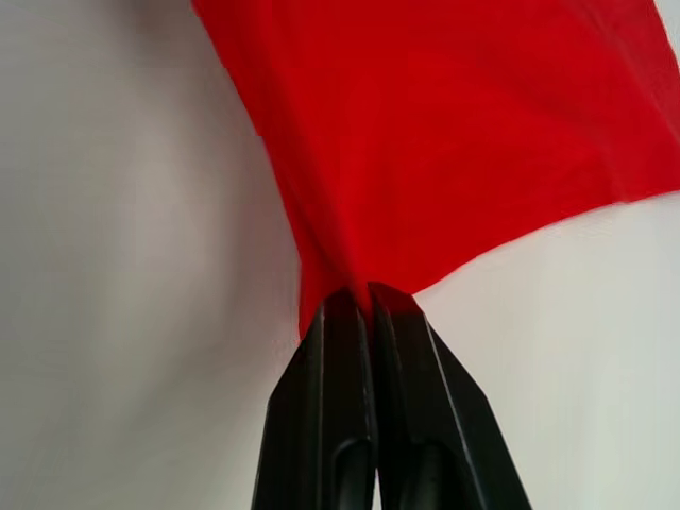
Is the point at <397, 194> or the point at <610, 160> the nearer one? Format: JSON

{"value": "point at <397, 194>"}

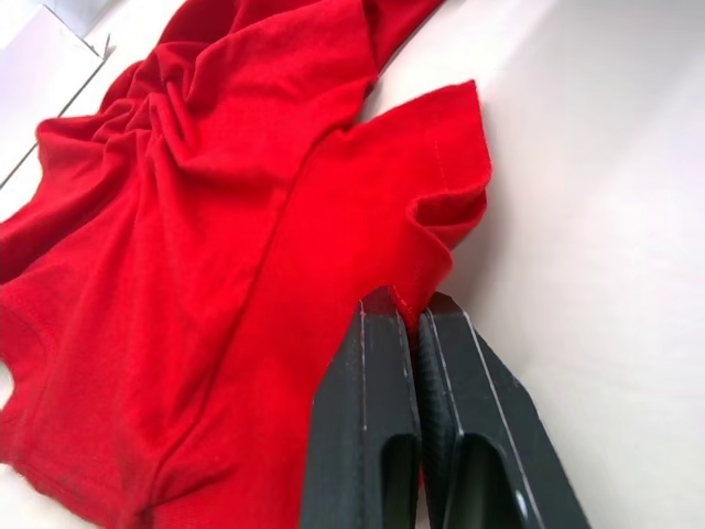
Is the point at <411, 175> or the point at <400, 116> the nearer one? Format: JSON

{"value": "point at <411, 175>"}

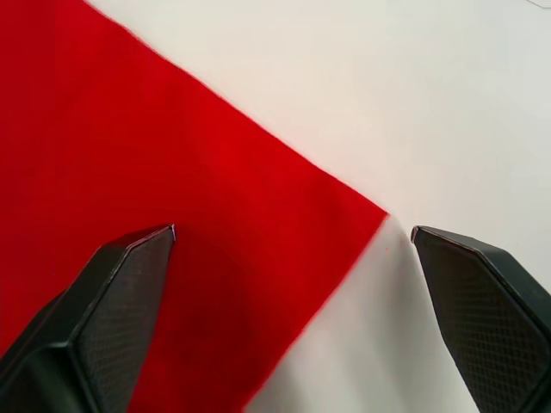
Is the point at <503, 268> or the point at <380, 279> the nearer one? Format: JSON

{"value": "point at <503, 268>"}

